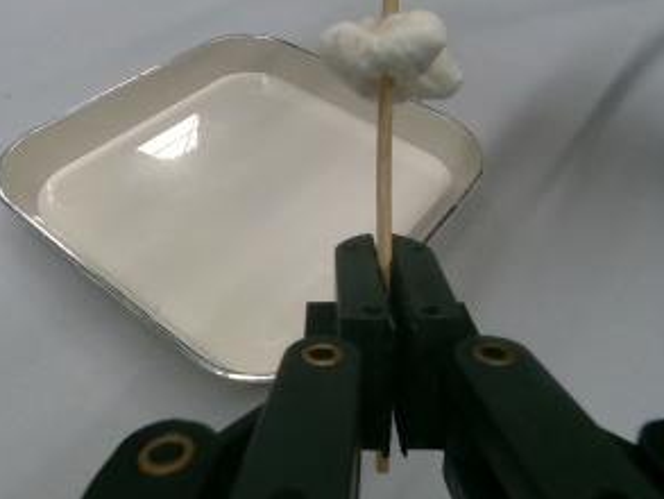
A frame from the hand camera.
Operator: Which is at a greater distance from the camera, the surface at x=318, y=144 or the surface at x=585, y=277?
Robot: the surface at x=318, y=144
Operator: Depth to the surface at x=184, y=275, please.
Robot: 6.8 inches
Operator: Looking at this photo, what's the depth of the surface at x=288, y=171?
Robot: 8.3 inches
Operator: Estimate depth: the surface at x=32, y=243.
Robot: 7.0 inches
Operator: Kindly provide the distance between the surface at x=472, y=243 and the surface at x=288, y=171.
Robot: 3.2 inches
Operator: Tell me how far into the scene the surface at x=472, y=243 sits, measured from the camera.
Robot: 7.7 inches
